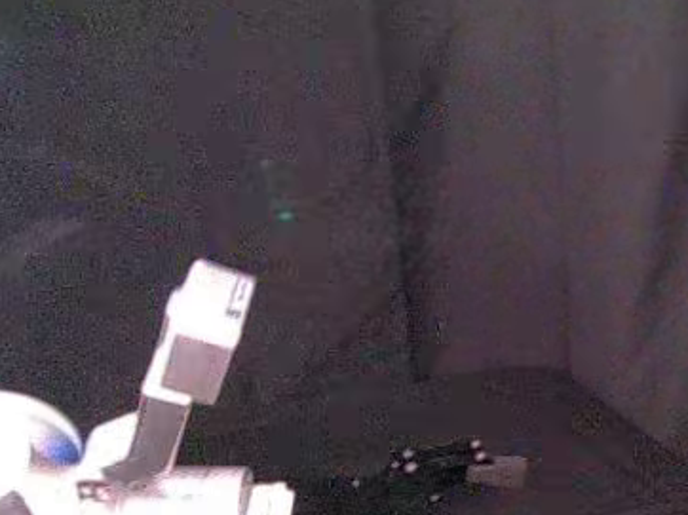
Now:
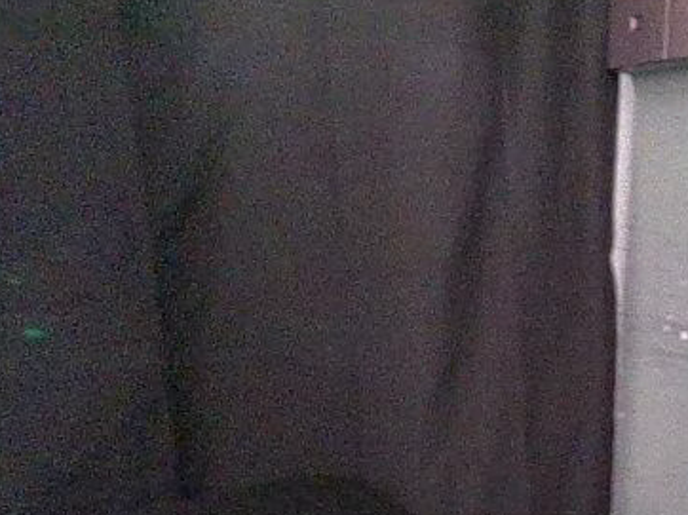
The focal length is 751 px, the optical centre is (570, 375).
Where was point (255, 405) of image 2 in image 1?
[475, 297]
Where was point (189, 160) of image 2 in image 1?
[420, 62]
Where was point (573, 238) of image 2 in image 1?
out of view
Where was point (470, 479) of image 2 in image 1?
[671, 377]
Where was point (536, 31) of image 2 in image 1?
out of view
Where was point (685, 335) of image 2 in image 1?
out of view
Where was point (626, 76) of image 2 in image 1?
out of view
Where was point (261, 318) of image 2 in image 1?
[482, 215]
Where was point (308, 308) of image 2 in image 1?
[525, 206]
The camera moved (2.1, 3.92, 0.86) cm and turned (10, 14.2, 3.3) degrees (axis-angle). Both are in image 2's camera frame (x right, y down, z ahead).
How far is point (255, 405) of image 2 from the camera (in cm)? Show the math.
Same point in image 1: (475, 297)
Lens distortion: small
Without the rotation = (475, 297) rotated by (-10, -14.2, -3.3) degrees = (275, 440)
Shift in y = 440 - 405 = 35 px
Pixels from centre = 440 - 375 = 65 px
Depth = (focal length · move down - pixels from centre · move ahead) / shift = (751 · 3.92 - 65 · 0.86) / 35 = (2943.92 - 55.9) / 35 = 2888.02 / 35 = 82.5 cm
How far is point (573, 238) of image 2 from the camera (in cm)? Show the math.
Same point in image 1: out of view, so can't triangulate
Depth ≈ 88.7 cm
